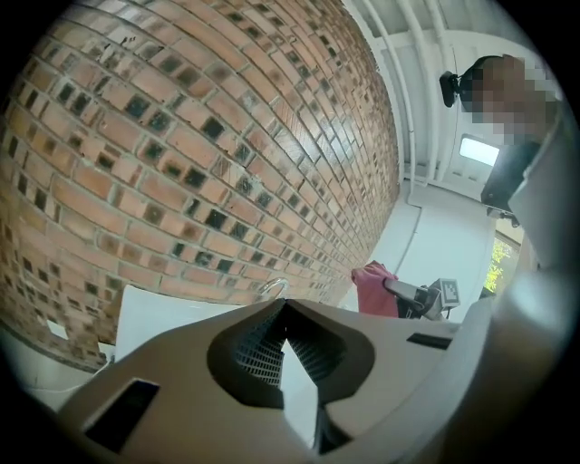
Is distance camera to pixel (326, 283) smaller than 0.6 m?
no
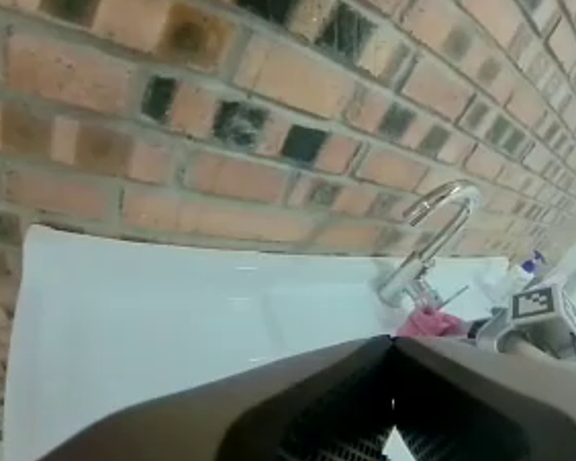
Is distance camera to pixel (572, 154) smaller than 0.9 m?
yes
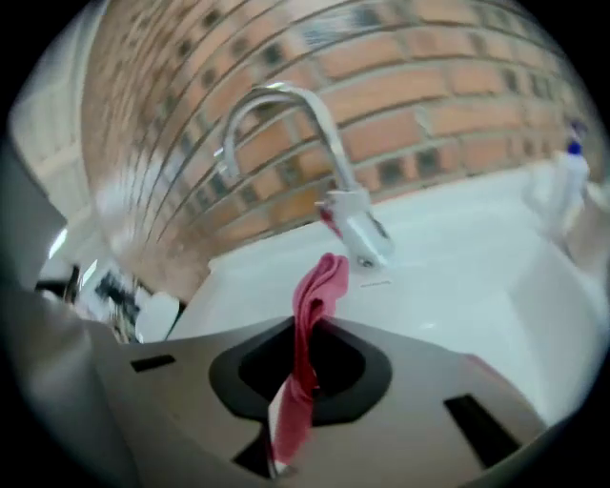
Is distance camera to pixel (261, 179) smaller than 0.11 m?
no
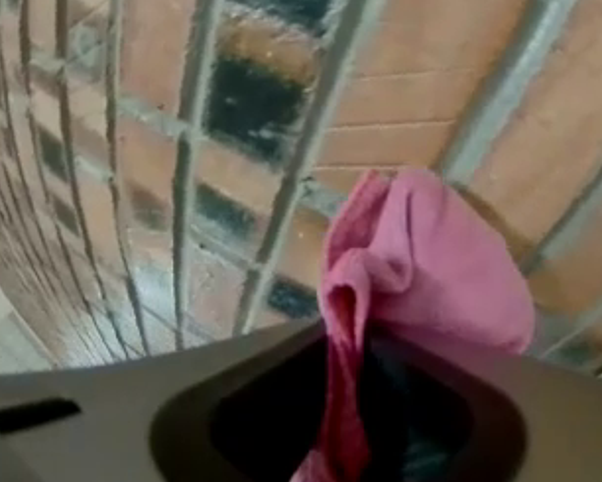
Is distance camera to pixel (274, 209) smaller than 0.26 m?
yes
